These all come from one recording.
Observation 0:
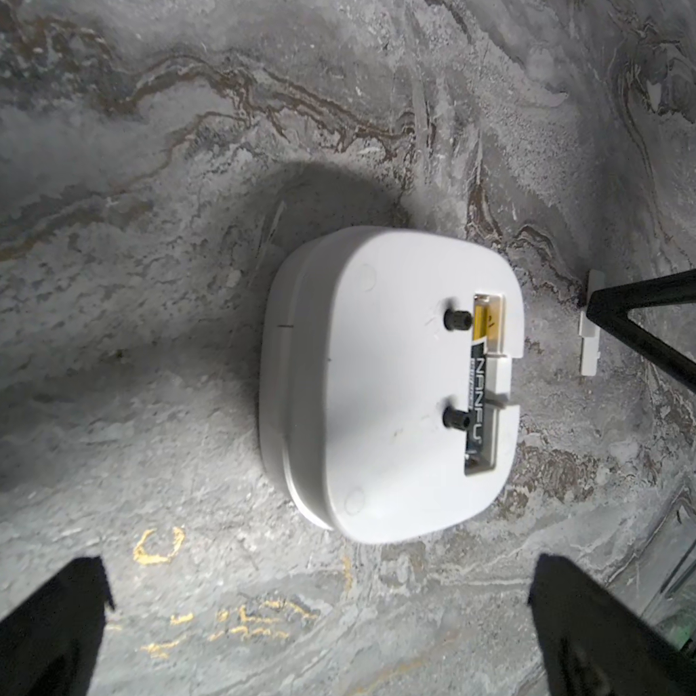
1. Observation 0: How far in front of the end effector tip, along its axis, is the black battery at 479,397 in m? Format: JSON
{"estimate_m": 0.067}
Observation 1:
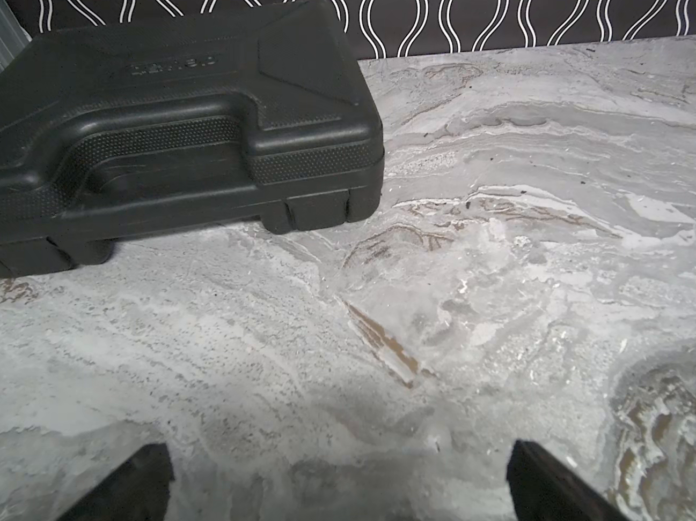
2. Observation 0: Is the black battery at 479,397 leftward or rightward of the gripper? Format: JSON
{"estimate": "right"}
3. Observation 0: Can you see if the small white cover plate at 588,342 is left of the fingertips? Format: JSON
{"estimate": false}
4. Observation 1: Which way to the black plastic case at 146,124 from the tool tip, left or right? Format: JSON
{"estimate": "left"}
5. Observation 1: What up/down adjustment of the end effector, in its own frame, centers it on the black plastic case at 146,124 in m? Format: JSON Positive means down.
{"down_m": -0.062}
